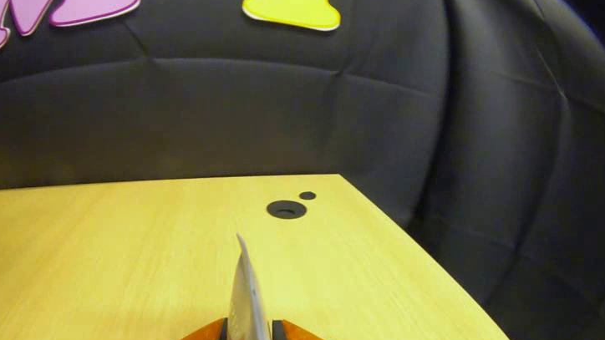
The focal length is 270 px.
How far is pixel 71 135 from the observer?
1.072ft

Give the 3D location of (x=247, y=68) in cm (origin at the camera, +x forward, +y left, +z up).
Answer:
(38.5, 7.7, 18.2)

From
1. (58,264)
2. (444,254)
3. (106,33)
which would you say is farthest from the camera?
(444,254)

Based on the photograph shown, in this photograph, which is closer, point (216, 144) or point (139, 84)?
point (139, 84)

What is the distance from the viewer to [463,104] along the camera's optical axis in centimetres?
49.1

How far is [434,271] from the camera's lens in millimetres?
255

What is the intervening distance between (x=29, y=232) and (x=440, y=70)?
0.822 m

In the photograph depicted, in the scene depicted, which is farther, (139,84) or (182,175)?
(182,175)

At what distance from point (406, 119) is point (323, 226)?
0.336 m

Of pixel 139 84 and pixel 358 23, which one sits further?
pixel 358 23

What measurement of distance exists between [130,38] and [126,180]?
0.286 metres

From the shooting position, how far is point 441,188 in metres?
0.551

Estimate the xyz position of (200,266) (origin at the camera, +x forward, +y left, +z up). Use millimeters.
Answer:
(233, 98, -107)

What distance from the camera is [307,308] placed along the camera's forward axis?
0.195 m

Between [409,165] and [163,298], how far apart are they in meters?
0.552

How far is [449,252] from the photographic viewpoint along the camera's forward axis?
0.523 m

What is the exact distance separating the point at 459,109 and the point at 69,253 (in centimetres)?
72.4

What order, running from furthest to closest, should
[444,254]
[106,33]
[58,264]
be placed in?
[444,254] → [106,33] → [58,264]

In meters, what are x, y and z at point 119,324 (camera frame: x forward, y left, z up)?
(0.140, 0.139, -0.136)

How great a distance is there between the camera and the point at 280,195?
41.9 centimetres

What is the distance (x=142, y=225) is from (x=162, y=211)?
0.042m

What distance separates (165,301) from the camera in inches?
7.05

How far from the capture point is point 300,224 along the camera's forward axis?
33.6cm
